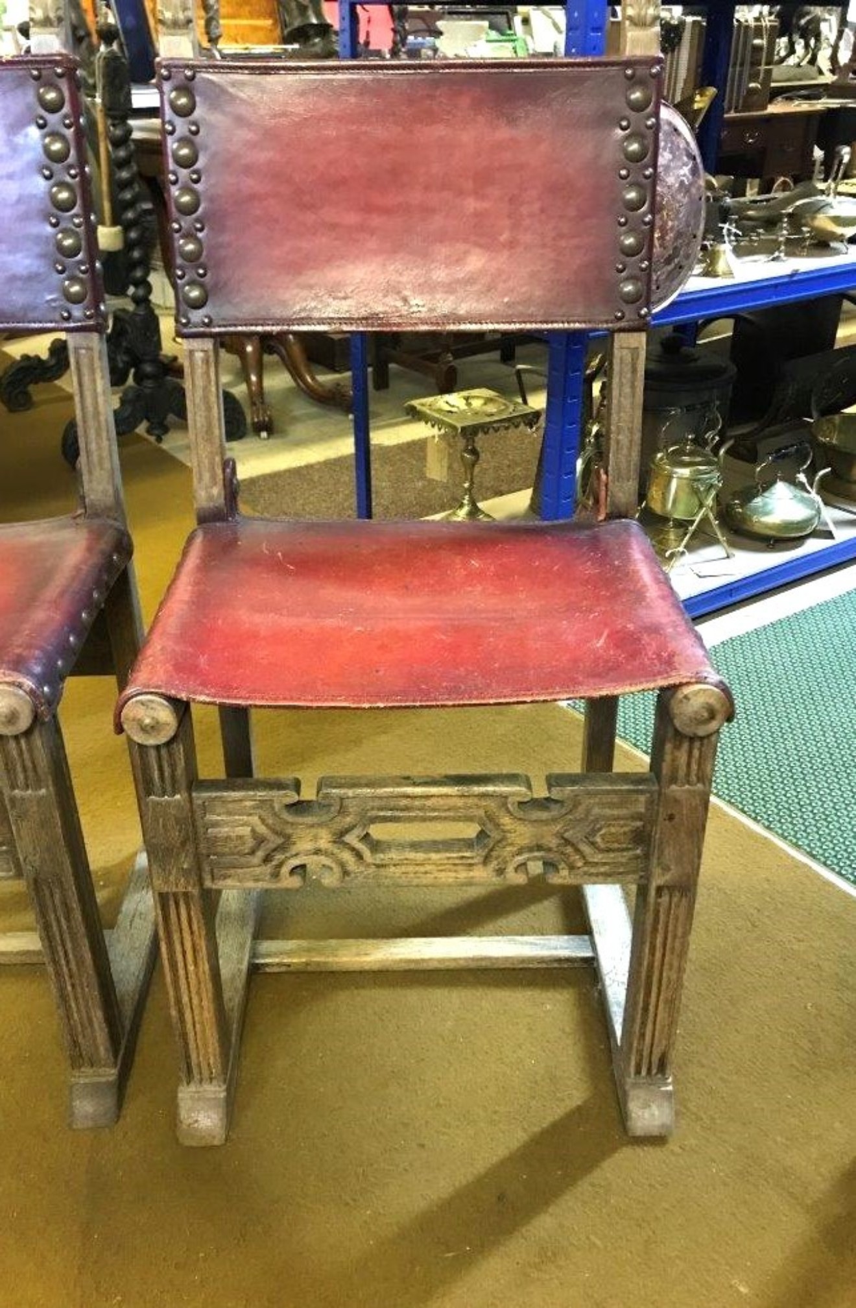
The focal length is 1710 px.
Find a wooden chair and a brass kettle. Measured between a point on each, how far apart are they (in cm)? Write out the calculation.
Wooden chair: pixel (416, 568), depth ≈ 198.2 cm
Brass kettle: pixel (778, 501), depth ≈ 313.0 cm
Difference across the image ≈ 67.8 cm
Depth difference = 313.0 - 198.2 = 114.8 cm
Distance = √(difference across the image² + depth difference²) = √(67.8² + 114.8²) = 133.3 cm
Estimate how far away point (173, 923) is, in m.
1.89
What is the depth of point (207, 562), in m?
1.98
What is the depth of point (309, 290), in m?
2.04
